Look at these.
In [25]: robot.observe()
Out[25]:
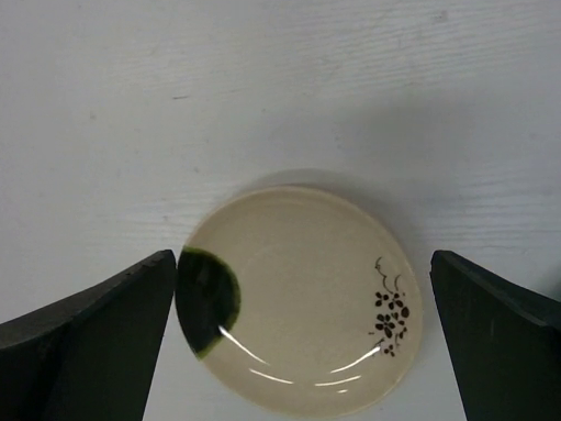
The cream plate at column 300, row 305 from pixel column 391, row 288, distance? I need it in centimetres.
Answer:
roughly 5.7 centimetres
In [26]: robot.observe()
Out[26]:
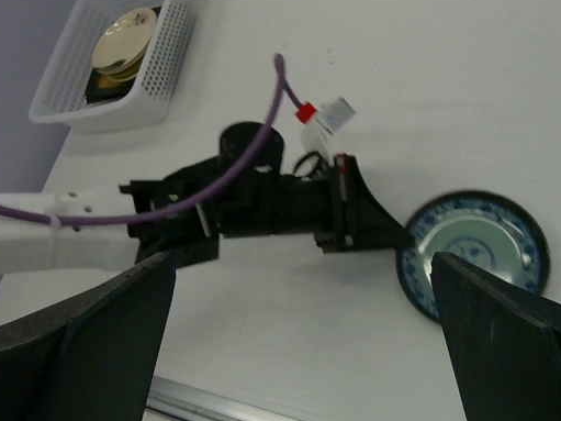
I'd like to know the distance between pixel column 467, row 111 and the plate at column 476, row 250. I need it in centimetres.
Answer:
roughly 18.5 centimetres
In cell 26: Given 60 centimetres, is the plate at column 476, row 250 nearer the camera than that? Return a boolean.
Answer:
true
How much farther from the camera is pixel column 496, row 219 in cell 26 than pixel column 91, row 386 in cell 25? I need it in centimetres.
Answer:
34.1 centimetres
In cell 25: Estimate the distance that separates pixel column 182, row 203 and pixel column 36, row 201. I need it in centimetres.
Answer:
roughly 11.0 centimetres
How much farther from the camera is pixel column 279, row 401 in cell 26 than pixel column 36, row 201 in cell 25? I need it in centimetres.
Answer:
18.9 centimetres
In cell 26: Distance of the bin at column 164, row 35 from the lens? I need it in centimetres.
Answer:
roughly 72.6 centimetres
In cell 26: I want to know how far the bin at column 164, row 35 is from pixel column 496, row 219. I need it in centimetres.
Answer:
roughly 59.3 centimetres
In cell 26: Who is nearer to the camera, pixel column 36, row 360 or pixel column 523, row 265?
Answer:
pixel column 36, row 360
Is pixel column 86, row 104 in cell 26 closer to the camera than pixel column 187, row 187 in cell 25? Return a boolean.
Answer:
false
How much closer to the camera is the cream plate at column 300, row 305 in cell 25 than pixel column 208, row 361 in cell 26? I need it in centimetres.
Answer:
28.2 centimetres
